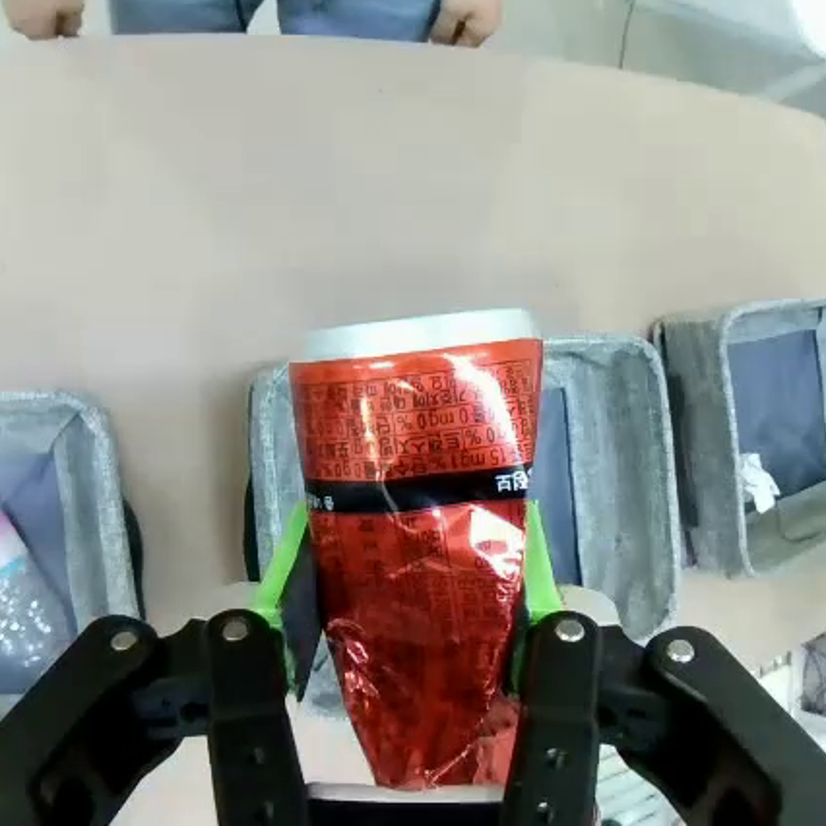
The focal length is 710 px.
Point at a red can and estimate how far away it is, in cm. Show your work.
Location: (419, 557)
Endpoints: (319, 578), (525, 553)
Size in the image = √((525 - 319)² + (578 - 553)²) = 208 px
True size ≈ 3.8 cm
Depth = focal length × true size / size in the image = 710 × 3.8 / 208 = 13.0 cm
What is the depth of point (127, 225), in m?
0.447
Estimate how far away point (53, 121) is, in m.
0.434
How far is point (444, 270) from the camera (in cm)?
51.8
